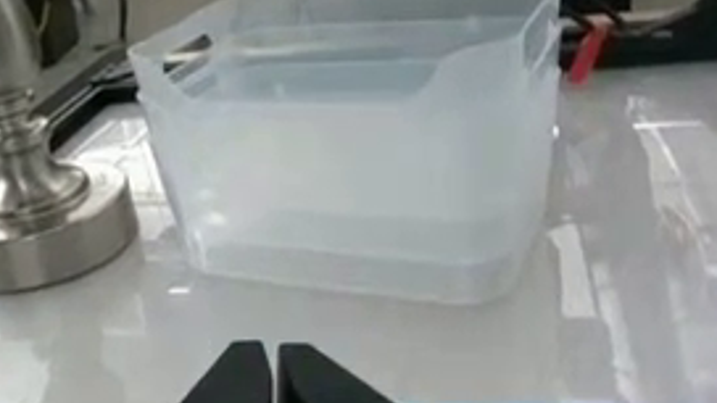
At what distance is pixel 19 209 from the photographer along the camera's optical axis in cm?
45.1

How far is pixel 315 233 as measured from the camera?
1.365ft

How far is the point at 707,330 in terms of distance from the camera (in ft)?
1.109

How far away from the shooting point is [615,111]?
50.7cm

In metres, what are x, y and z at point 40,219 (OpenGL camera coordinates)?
(-0.177, -0.010, -0.455)

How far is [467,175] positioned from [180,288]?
14.7cm

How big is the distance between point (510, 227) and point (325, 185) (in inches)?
3.37

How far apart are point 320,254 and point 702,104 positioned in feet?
0.760

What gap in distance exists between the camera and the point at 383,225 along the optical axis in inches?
16.00

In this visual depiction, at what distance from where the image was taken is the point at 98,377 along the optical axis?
1.164ft

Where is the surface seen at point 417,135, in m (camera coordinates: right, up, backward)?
(0.024, 0.029, -0.393)

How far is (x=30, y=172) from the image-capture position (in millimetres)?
460

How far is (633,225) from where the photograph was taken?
15.92 inches

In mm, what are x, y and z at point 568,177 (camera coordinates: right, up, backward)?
(100, 11, -451)

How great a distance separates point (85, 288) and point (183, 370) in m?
0.106

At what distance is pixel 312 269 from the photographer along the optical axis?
0.410 metres

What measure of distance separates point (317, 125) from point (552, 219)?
117 millimetres
